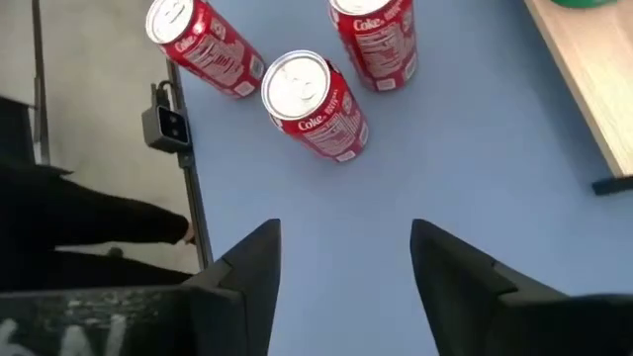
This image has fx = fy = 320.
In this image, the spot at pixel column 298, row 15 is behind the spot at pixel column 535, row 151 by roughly 11 cm.
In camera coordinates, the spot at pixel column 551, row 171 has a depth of 27 cm.
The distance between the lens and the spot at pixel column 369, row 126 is 33 cm.
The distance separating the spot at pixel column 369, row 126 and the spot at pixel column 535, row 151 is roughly 15 cm.
